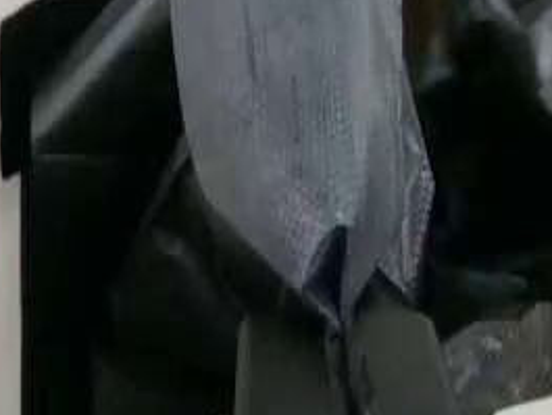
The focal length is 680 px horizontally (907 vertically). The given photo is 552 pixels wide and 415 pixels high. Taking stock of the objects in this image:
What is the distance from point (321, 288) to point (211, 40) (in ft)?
0.126

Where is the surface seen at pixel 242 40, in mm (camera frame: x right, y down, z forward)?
(-6, -21, 117)

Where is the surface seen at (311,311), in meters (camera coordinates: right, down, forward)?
(0.006, 0.012, 0.106)

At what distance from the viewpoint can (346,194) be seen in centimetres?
10.7

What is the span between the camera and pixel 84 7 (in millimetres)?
288

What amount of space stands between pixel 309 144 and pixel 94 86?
188 mm

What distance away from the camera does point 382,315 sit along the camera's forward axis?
0.111m

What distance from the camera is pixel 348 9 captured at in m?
0.119

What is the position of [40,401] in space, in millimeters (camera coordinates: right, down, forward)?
(-105, 65, 297)

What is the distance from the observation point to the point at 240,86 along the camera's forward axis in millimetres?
115

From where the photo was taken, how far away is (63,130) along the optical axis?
0.900 feet

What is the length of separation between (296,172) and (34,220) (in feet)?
0.658

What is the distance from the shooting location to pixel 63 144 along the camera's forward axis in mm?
275

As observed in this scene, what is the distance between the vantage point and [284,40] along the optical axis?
117mm

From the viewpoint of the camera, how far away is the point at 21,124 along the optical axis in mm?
283
